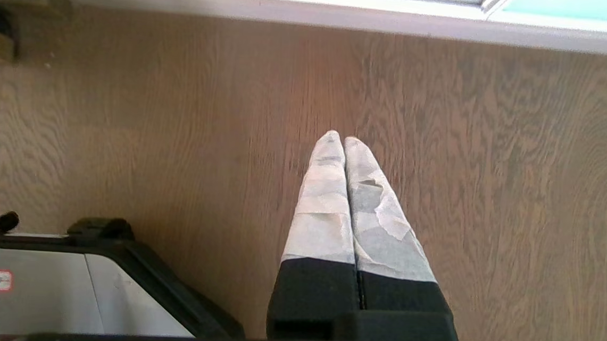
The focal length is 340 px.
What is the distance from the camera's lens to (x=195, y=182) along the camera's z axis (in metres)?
0.609

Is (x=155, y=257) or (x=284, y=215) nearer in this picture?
(x=155, y=257)

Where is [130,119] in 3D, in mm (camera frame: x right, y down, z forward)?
(-311, -92, 612)

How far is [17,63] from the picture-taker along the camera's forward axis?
614 millimetres

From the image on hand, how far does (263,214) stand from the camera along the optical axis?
607 millimetres

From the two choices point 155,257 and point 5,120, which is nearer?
point 155,257

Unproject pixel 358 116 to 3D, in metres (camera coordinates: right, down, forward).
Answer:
(0.096, -0.096, 0.609)

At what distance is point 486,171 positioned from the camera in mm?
610

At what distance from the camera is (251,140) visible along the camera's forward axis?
609 millimetres

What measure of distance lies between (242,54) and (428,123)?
0.355 m

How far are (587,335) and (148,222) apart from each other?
0.812 m

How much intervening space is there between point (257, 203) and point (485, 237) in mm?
414

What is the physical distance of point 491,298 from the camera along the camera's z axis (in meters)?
0.609

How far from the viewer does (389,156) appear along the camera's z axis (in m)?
0.608

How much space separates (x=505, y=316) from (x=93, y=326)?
2.097 feet

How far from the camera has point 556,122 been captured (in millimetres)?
613

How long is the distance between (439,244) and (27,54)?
81.6cm

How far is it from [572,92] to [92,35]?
881 mm

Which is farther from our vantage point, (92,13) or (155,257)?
(92,13)

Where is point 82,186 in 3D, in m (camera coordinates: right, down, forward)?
(-0.396, 0.028, 0.611)

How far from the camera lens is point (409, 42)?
1.997 feet
